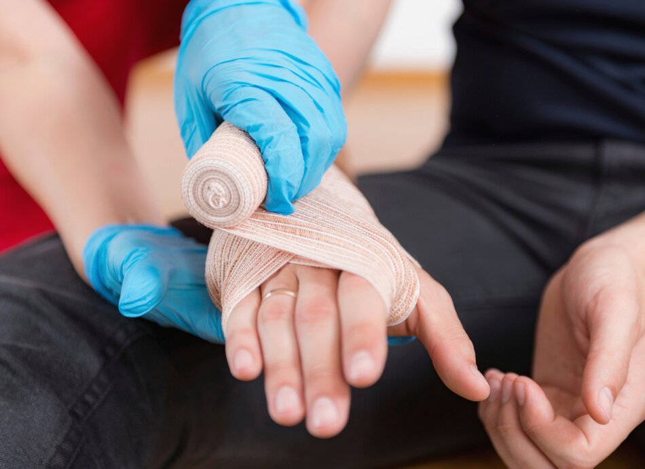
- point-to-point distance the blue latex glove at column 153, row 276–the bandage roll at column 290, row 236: 3 inches
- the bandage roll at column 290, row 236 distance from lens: 21 inches
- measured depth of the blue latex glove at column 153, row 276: 23 inches
